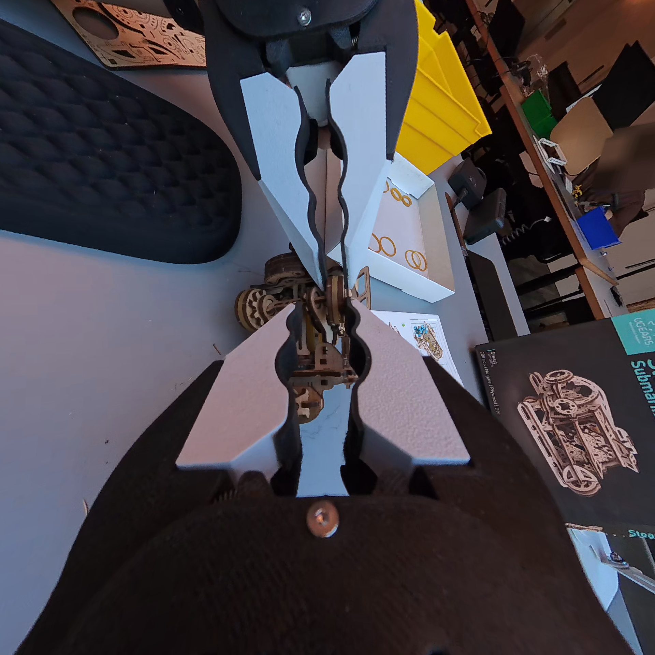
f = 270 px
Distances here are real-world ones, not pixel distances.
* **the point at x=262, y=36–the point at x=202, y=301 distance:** 0.140 m.
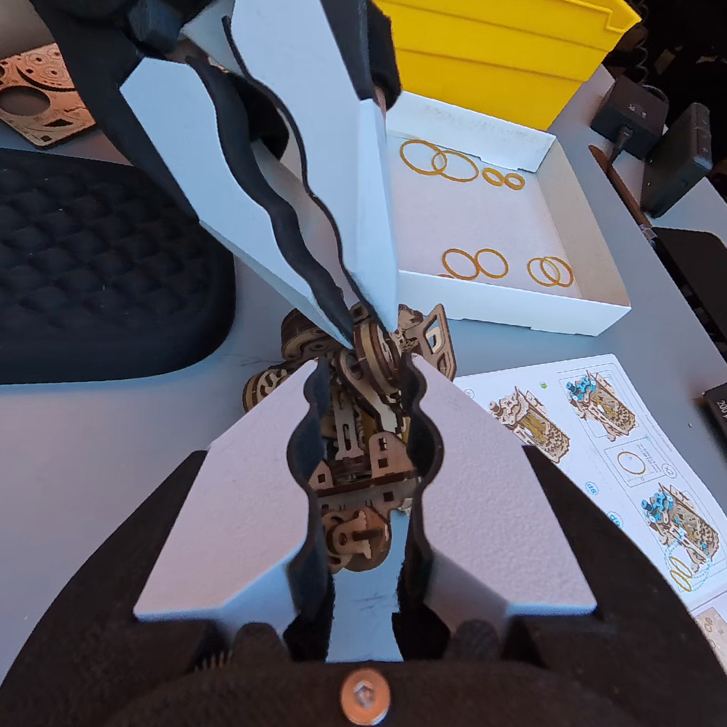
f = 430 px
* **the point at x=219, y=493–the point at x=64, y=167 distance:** 0.229 m.
